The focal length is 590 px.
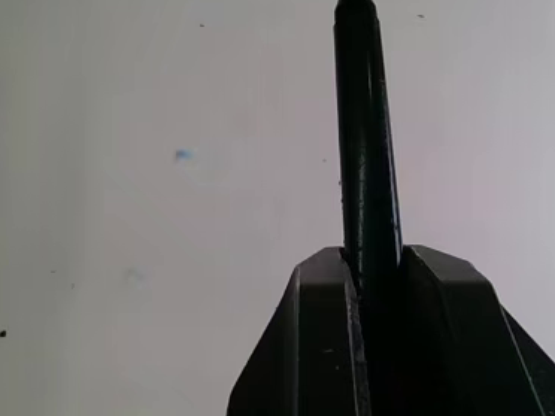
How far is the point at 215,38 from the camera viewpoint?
204 millimetres

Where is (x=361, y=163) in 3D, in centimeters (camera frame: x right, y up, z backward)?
(1.3, 0.7, -9.3)

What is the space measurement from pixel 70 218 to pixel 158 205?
25 millimetres

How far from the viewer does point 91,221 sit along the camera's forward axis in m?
0.163

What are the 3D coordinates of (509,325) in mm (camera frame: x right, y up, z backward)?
(27, -14, -68)

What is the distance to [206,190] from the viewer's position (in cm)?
17.9

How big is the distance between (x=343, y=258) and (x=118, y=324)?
0.283 feet

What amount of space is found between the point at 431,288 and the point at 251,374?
2.6 centimetres

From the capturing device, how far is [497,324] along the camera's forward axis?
6.8cm

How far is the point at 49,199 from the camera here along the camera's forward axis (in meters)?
0.161

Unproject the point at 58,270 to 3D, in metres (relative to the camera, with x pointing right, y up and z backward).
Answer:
(-0.057, -0.017, -0.154)

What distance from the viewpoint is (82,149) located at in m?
0.171

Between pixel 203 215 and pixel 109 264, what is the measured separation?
3.1 cm

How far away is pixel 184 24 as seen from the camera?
0.664 ft

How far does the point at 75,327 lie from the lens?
0.490ft

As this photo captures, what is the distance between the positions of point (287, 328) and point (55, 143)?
0.122 metres

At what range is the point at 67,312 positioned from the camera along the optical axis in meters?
0.150

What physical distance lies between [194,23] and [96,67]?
40 mm
